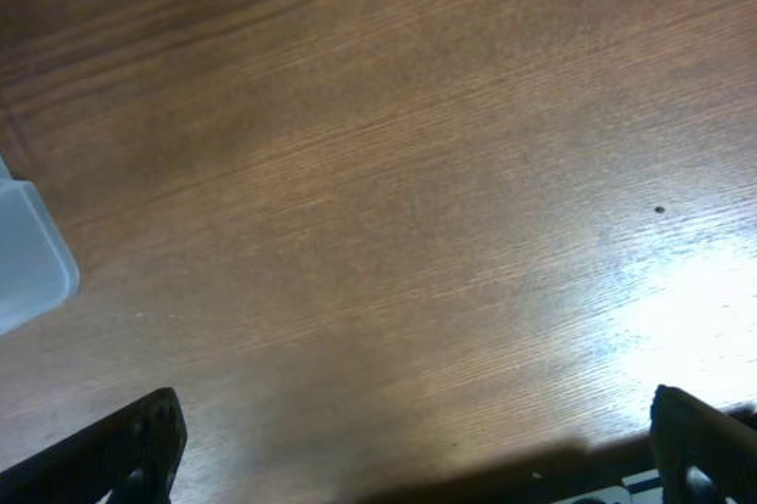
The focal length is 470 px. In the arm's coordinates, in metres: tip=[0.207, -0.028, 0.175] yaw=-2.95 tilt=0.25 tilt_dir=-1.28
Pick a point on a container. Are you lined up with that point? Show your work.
Container: at (13, 264)
Where the gripper would land: (416, 247)
Error right in the image ≈ -0.249 m
Error up in the image ≈ -0.014 m
Image right, in the arm's axes = (cos(yaw), sin(yaw)) = (cos(-2.95), sin(-2.95)) = (-0.982, -0.190)
Image up, in the arm's axes = (-sin(yaw), cos(yaw)) = (0.190, -0.982)
Move = error right · image right + error up · image up = -0.249 · (-0.982, -0.190) + (-0.014) · (0.190, -0.982) = (0.242, 0.061) m
Goal = tip + move = (0.207, -0.028) + (0.242, 0.061) = (0.449, 0.033) m
Distance to move = √(0.242² + 0.061²) = 0.250 m
Lined up (within 0.02 m)? 0.250 ≥ 0.02, so no
